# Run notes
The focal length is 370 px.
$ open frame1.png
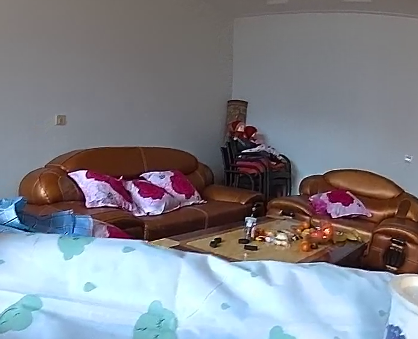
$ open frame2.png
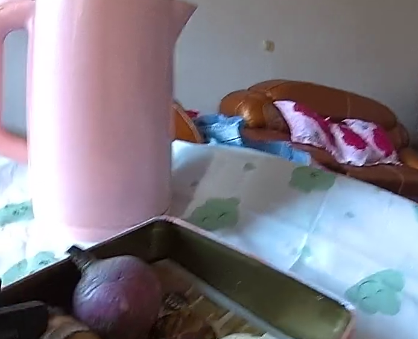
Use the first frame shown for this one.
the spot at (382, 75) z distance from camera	12.6 ft
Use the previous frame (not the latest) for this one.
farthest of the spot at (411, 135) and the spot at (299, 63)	the spot at (299, 63)
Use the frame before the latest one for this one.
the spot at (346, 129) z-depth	13.3 ft
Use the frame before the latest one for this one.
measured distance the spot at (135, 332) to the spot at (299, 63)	14.7 ft
